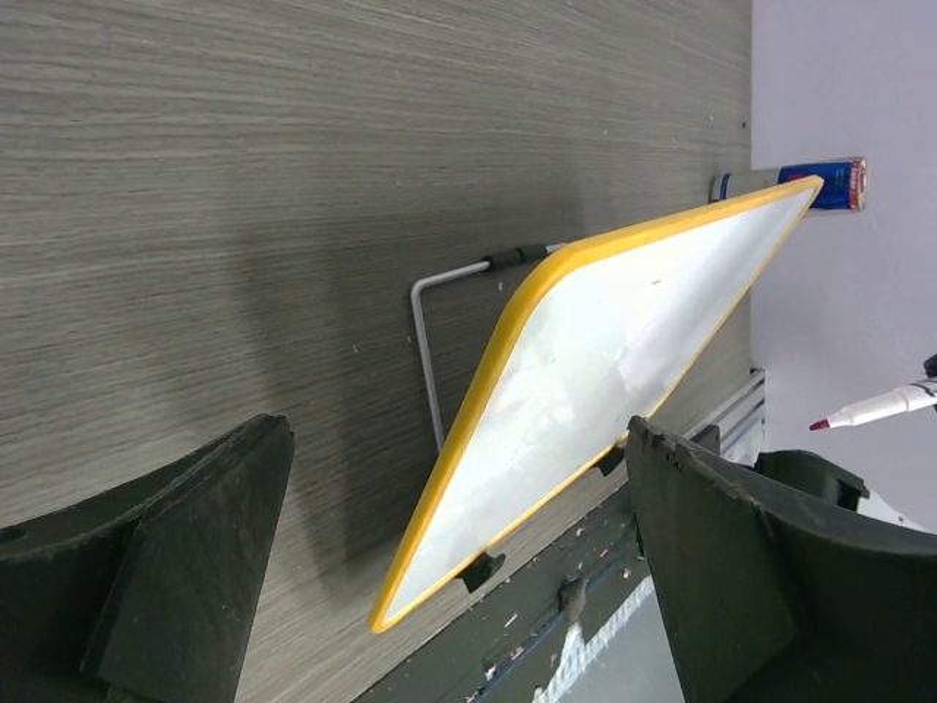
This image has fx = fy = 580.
For the marker seen at (912, 396) to line up with the gripper, a person would need to move it in this view to the left.
With respect to the whiteboard seen at (609, 321), the fingertips show up on the left side of the frame.
